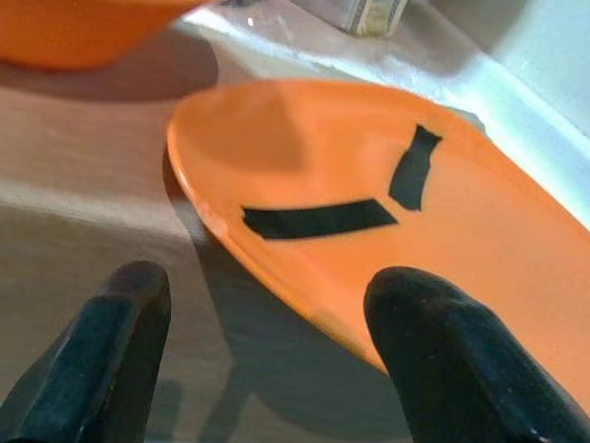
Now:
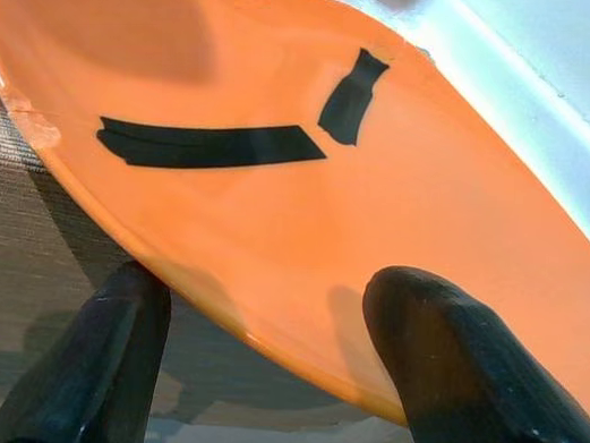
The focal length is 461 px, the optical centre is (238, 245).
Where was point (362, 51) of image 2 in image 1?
[419, 127]
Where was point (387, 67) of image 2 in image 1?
[441, 139]
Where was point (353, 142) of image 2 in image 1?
[418, 208]
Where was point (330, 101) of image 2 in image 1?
[396, 174]
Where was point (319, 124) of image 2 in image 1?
[390, 194]
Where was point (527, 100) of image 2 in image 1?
[571, 154]
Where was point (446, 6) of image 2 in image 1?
[489, 73]
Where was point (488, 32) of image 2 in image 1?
[530, 94]
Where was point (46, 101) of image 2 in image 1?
[220, 201]
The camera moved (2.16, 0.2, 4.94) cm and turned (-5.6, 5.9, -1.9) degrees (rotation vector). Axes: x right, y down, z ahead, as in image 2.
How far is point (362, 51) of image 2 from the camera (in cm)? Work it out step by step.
Same point in image 1: (419, 127)
Lens distortion: small
Without the rotation = (419, 127) rotated by (5.6, -5.9, 1.9) degrees = (375, 88)
Shift in y = 88 - 51 = 37 px
Pixels from centre = 88 - 245 = -157 px
Depth = (focal length * move down - pixels from centre * move ahead) / shift = (461 * 0.2 - (-157) * 4.94) / 37 = (92.2 - (-775.58)) / 37 = 867.78 / 37 = 23.5 cm
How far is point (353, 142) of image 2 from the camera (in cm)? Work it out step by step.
Same point in image 1: (418, 208)
Lens distortion: small
Without the rotation = (418, 208) rotated by (5.6, -5.9, 1.9) degrees = (369, 169)
Shift in y = 169 - 142 = 27 px
Pixels from centre = 169 - 245 = -76 px
Depth = (focal length * move down - pixels from centre * move ahead) / shift = (461 * 0.2 - (-76) * 4.94) / 27 = (92.2 - (-375.44)) / 27 = 467.64 / 27 = 17.3 cm
